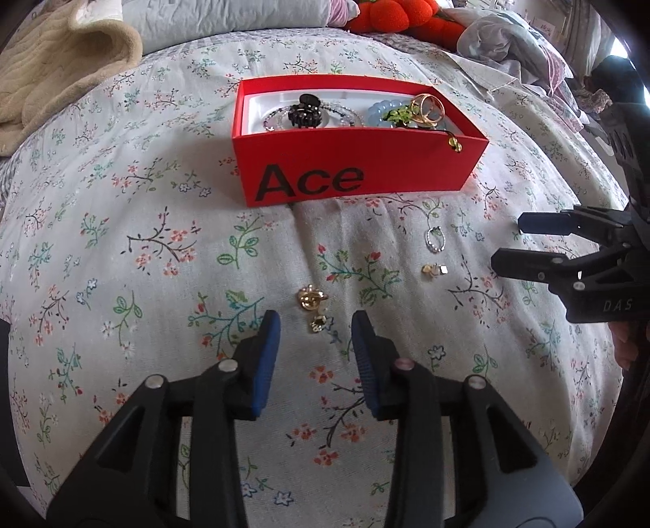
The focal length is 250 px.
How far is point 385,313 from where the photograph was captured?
13.2 cm

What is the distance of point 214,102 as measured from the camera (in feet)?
0.887

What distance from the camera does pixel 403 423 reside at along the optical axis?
54mm

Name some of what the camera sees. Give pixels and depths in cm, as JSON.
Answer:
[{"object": "gold earrings", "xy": [313, 308], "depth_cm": 13.3}, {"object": "red box", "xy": [358, 162], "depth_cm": 14.4}, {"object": "bed", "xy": [121, 243], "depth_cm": 13.4}]

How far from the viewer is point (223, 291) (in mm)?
133

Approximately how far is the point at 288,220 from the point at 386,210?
0.212 feet

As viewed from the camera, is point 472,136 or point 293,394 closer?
point 293,394

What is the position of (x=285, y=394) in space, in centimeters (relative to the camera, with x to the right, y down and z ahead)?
(-1.4, 6.7, 10.8)

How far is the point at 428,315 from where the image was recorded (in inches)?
4.94

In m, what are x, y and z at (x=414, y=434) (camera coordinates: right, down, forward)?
(0.025, 0.045, 0.047)

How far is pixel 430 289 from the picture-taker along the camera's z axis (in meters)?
0.134

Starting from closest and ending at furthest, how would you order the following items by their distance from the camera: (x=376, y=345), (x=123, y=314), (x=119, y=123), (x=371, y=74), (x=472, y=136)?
(x=376, y=345)
(x=123, y=314)
(x=472, y=136)
(x=119, y=123)
(x=371, y=74)

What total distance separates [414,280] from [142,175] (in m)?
0.231

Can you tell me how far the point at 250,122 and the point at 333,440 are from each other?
0.191m

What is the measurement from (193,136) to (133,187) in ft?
0.240

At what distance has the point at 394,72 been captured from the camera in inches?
13.25

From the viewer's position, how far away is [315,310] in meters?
0.133

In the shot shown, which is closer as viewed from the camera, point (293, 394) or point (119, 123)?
point (293, 394)
